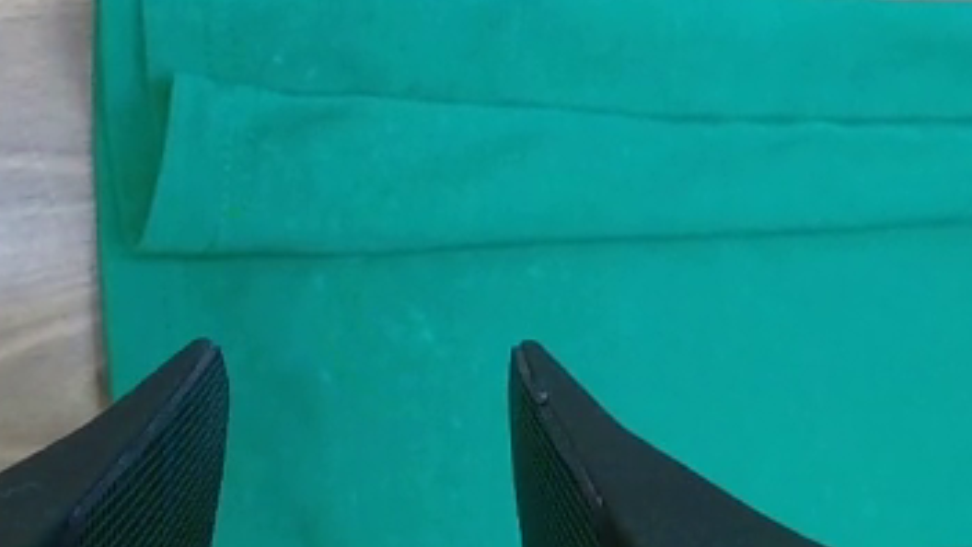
> the cloth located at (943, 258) less than 0.19m from the end effector fingertips
Reply YES or NO.
NO
